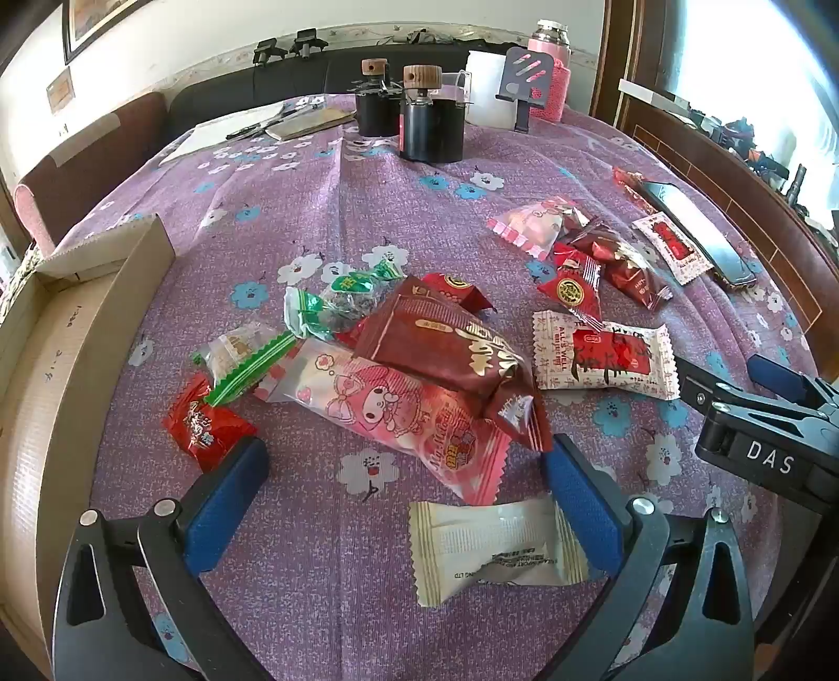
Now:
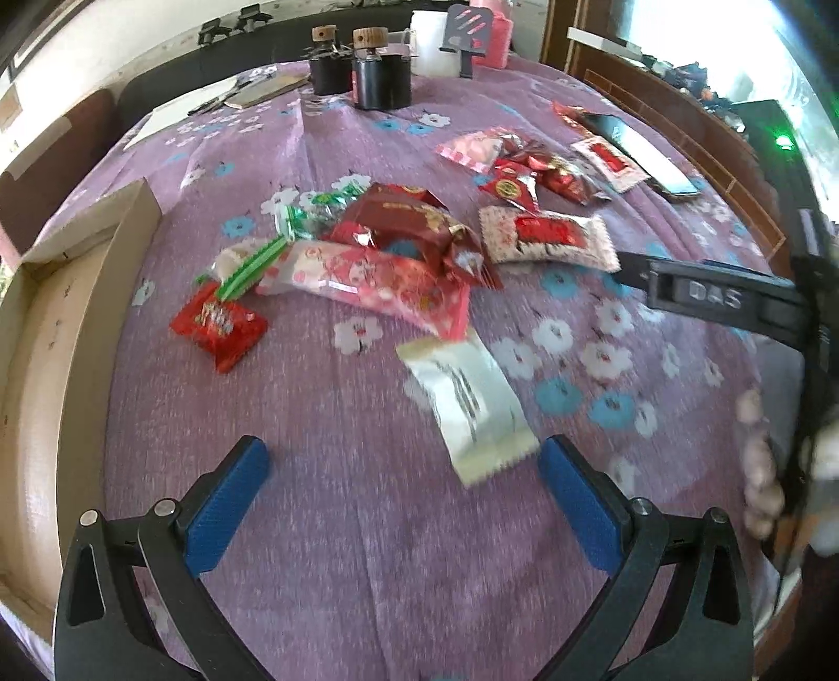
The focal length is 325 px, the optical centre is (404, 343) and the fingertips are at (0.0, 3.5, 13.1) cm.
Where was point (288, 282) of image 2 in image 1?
[291, 396]
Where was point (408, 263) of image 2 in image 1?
[439, 395]
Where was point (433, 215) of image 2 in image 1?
[480, 345]
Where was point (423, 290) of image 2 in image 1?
[453, 436]
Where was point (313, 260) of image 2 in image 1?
[323, 373]
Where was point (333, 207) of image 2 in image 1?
[357, 296]
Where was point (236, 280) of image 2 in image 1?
[228, 385]
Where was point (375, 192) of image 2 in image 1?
[409, 294]
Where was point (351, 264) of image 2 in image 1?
[368, 390]
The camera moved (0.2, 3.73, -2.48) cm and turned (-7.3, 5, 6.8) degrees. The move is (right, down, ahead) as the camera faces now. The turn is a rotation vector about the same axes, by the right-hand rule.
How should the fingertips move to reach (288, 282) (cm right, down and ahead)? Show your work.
Match in image 1: (291, 396)
Lens distortion: small
Without the rotation = (291, 396) rotated by (7.3, -5, -6.8) degrees = (265, 370)
Parallax in y = 370 − 282 = 88 px
Pixels from centre = 370 − 343 = 27 px
Depth = (focal length × move down − pixels from centre × move ahead) / parallax = (325 × 3.73 − 27 × (-2.48)) / 88 = (1212.25 − (-66.96)) / 88 = 1279.21 / 88 = 14.5 cm
Right of the camera ≈ -5.5 cm
Down from the camera ≈ -2.9 cm
Offset = (right, down, depth) − fingertips = (-5.5, -2.9, 14.5) − (0.0, 3.5, 13.1) = (-5.5, -6.4, 1.4) cm
Would the fingertips close on that exact spot? no
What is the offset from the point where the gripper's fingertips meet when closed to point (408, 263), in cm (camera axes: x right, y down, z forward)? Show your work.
Match in image 1: (439, 395)
Lens distortion: small
Without the rotation = (439, 395) rotated by (7.3, -5, -6.8) degrees = (414, 350)
Parallax in y = 350 − 263 = 87 px
Pixels from centre = 350 − 343 = 7 px
Depth = (focal length × move down − pixels from centre × move ahead) / parallax = (325 × 3.73 − 7 × (-2.48)) / 87 = (1212.25 − (-17.36)) / 87 = 1229.61 / 87 = 14.1 cm
Right of the camera = (x − centre x) × depth / focal length = (408 − 404) × 14.1 / 325 = 0.2 cm
Down from the camera = (y − centre y) × depth / focal length = (263 − 343) × 14.1 / 325 = -3.5 cm
Offset = (right, down, depth) − fingertips = (0.2, -3.5, 14.1) − (0.0, 3.5, 13.1) = (0.2, -7.0, 1.0) cm
Would the fingertips close on that exact spot? no
